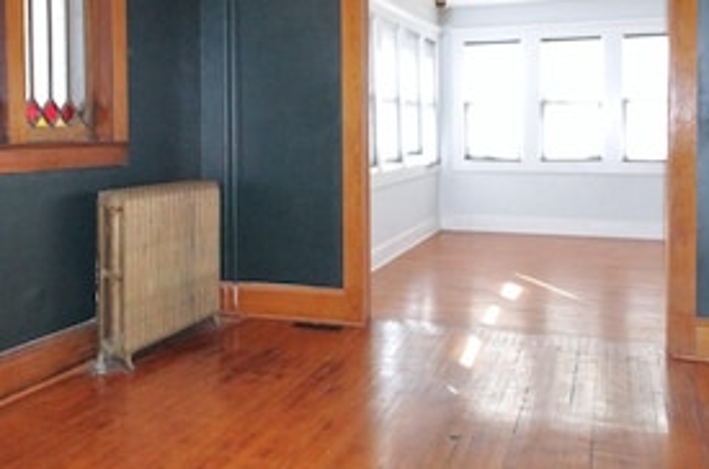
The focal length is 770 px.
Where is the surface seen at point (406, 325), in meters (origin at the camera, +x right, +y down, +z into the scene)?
(0.29, 0.53, 4.98)

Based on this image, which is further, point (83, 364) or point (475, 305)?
point (475, 305)

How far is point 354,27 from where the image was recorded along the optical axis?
186 inches

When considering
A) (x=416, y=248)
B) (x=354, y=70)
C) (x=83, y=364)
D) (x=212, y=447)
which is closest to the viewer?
(x=212, y=447)

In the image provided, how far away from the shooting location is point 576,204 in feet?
29.8

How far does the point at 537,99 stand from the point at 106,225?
6.40 m

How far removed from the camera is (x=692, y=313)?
4.37 meters

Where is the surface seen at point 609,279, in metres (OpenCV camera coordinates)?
(1.99, 0.31, 6.54)

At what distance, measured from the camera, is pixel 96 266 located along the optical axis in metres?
4.03

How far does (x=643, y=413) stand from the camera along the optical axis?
3.62 metres

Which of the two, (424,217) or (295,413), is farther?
(424,217)

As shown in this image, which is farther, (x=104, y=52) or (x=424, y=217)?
(x=424, y=217)

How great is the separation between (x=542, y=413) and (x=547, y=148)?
6.00 m

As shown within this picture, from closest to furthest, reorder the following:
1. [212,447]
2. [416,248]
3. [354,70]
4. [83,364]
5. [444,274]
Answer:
[212,447]
[83,364]
[354,70]
[444,274]
[416,248]

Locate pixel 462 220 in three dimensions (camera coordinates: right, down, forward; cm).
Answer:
(124, -22, 940)

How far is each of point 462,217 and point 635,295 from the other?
3547mm

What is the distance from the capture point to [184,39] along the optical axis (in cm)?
482

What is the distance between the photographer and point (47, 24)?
12.4 feet

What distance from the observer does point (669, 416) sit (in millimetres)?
3607

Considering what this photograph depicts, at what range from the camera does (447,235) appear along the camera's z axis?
903 centimetres

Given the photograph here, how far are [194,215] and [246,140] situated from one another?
0.78 m

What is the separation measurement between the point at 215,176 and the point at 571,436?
2.74 metres

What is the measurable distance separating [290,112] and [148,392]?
6.67 ft
